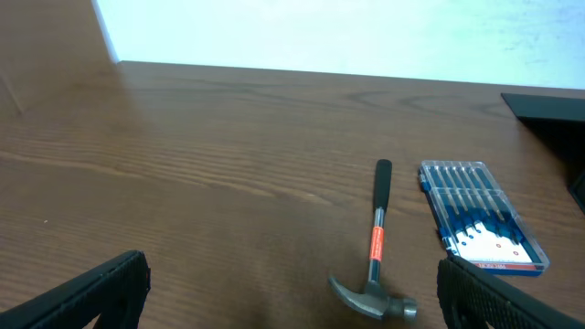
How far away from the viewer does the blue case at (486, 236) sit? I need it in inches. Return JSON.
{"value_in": 10.4}
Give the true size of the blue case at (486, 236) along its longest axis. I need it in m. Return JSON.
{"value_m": 0.131}
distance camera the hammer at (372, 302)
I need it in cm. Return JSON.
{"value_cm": 21.1}
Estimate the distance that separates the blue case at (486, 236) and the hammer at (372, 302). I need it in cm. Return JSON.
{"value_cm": 13.2}
